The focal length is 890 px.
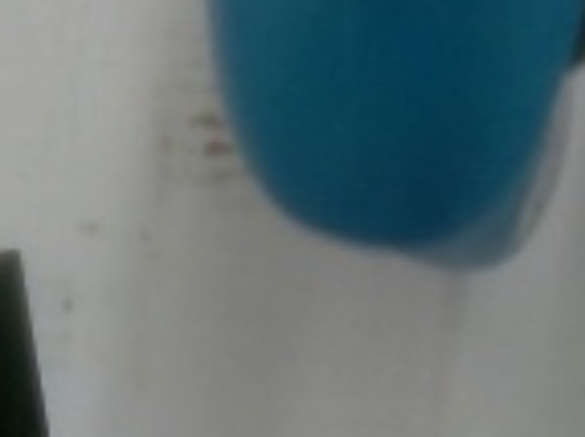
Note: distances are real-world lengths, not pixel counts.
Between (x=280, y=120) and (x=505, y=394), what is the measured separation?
0.766 ft

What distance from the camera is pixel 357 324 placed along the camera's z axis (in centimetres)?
33.8

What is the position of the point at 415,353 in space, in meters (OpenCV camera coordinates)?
(0.047, 0.051, 0.333)

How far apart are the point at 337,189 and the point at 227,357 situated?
0.234 m

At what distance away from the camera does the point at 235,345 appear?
0.348 metres

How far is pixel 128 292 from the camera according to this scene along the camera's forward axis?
35.9cm

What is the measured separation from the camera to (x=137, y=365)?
355 mm

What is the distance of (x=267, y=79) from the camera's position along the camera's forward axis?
0.385 ft

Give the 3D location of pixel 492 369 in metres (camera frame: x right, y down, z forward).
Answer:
(0.076, 0.057, 0.326)

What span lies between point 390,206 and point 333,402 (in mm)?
227

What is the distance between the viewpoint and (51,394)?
0.362 meters

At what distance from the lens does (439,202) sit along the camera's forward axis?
0.121 metres

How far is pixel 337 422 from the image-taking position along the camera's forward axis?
337mm

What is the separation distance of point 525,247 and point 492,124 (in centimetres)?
22.4

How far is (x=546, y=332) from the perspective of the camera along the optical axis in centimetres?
32.3

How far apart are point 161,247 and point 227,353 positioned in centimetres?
4.9

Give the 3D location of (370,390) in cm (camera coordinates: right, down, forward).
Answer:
(3.0, 6.6, 33.5)

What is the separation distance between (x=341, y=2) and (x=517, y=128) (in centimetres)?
3.0
